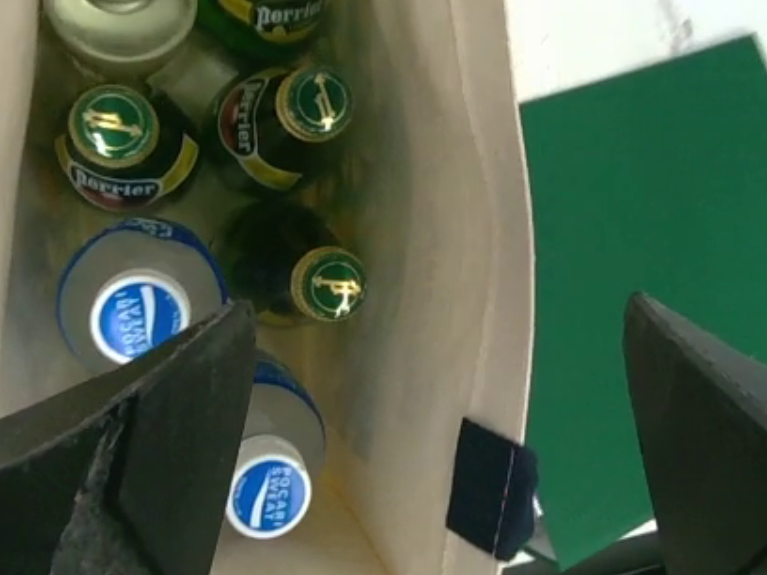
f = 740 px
In image terms, which way, right or left, should the gripper shift to go from the Chang bottle at (119, 4) over to the green Perrier bottle at (273, 126)? Answer: Right
Would nudging the camera leftward bring the Chang bottle at (119, 4) closer to the middle of the view? Answer: Yes
With y measured upward from the image's bottom edge, is the y of the Chang bottle at (119, 4) less than the y of the green Perrier bottle at (273, 126)? Answer: No
